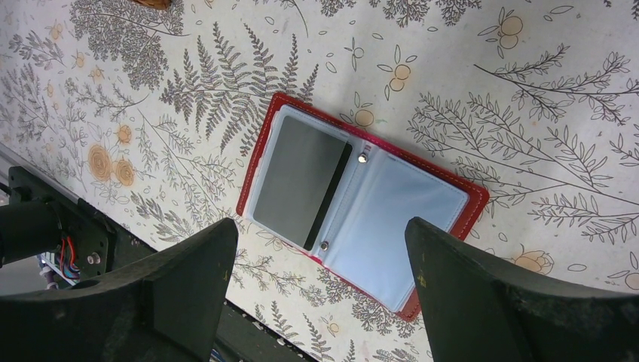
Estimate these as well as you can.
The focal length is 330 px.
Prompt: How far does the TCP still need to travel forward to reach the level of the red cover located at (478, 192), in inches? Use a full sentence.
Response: The axial distance from the jaws to the red cover is 1.4 inches.

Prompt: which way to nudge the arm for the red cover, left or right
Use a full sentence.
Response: The red cover is positioned to the gripper's right.

